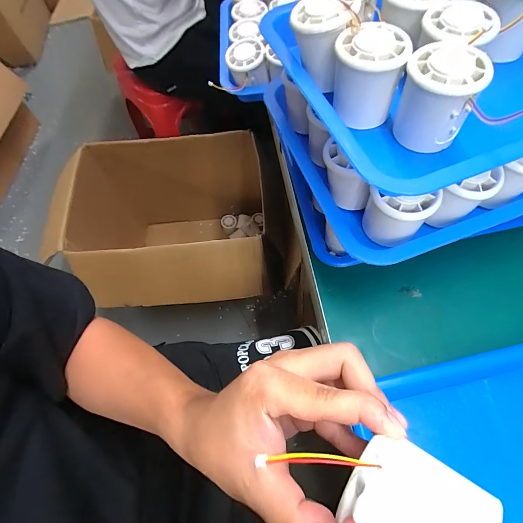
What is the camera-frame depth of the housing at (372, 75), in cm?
26.3
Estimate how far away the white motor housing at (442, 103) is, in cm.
24.6
